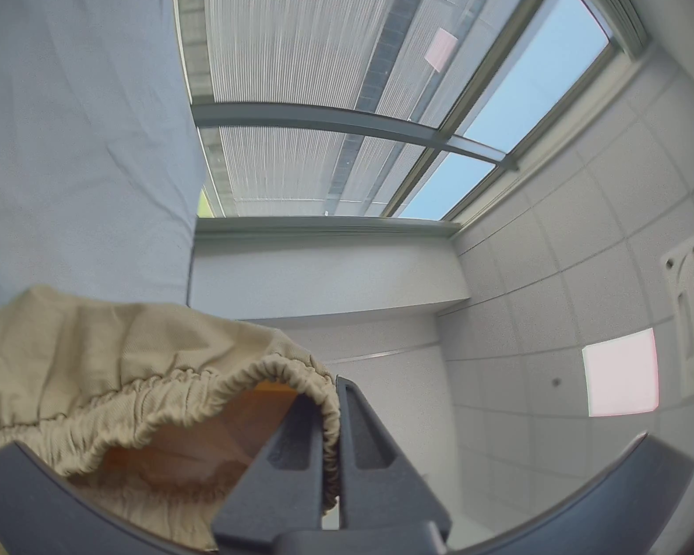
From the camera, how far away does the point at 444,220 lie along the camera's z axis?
2.655 meters

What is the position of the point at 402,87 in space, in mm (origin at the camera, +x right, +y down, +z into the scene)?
(364, -1142, 1108)

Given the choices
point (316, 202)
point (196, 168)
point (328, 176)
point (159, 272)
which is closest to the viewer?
point (159, 272)

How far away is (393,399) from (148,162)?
2989 millimetres

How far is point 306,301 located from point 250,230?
0.795m

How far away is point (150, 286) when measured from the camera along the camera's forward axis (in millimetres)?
631

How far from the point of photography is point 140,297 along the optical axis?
1.832ft

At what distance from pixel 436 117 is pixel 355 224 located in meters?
1.132

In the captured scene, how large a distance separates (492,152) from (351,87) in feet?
4.464

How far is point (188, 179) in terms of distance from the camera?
93.4 cm

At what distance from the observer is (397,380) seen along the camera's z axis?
262.6 cm

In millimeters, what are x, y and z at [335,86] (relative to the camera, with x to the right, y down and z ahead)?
(-44, -1090, 1056)

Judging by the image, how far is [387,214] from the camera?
90.27 inches

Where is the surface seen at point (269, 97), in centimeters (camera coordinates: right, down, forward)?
(-42.9, -102.9, 102.9)

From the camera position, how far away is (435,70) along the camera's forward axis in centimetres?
100.3

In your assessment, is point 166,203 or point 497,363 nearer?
point 166,203

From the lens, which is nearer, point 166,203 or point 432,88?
point 166,203

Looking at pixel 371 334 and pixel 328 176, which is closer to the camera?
pixel 328 176

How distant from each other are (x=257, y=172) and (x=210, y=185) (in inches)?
15.01

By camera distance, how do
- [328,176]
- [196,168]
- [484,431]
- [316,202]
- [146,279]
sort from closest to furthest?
[146,279] < [196,168] < [328,176] < [316,202] < [484,431]

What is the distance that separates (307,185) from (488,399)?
9.444 ft

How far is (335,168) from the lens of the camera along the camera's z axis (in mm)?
1601

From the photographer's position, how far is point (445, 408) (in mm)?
2687
